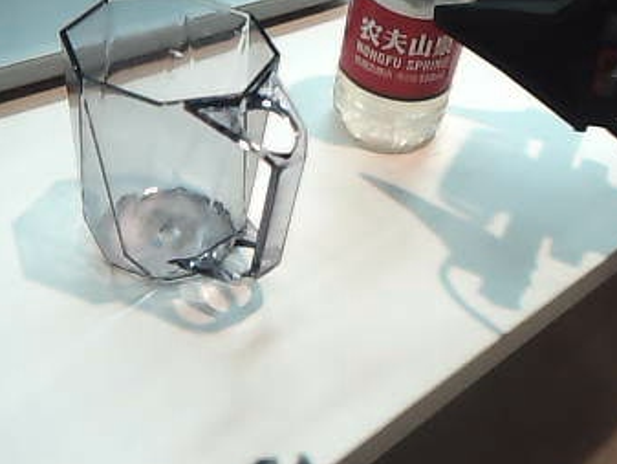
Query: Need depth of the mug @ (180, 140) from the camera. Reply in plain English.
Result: 30.5 cm from the camera.
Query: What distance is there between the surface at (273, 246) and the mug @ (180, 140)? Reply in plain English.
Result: I get 6.3 cm.
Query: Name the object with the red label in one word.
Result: Bottle
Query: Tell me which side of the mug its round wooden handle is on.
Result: The mug's handle is not round or wooden; it is angular and see-through, and it's on the right side.
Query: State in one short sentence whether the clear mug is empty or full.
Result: The clear mug is empty.
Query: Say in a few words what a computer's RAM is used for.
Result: Temporarily storing data in use
